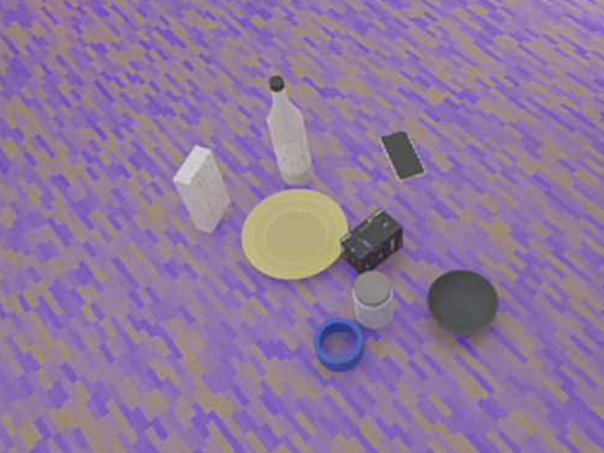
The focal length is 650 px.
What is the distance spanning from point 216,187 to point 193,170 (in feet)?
0.355

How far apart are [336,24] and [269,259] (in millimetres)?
771

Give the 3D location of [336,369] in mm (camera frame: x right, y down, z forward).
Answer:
(67, 284, 1286)

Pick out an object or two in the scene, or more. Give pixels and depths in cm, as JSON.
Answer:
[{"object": "jar", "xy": [373, 299], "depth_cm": 124.3}, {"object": "box", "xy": [372, 242], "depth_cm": 135.6}, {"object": "bottle", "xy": [288, 136], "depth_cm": 141.9}, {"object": "plate", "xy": [294, 233], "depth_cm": 148.5}]

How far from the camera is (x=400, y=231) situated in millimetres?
1374

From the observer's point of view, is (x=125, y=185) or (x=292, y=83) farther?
(x=292, y=83)

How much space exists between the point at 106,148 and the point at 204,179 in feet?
1.338

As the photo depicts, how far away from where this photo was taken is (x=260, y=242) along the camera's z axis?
1.480 m

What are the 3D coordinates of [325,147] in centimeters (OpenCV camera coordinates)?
(5.8, -19.4, 161.5)

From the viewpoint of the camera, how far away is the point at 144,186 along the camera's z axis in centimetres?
162.0

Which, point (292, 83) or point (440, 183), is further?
point (292, 83)

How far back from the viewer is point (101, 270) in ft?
4.937

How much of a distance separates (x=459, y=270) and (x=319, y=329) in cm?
31.8

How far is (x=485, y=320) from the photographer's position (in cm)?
129.4

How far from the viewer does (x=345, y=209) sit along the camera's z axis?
1507mm

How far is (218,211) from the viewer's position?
1519 mm

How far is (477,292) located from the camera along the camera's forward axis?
4.382 feet
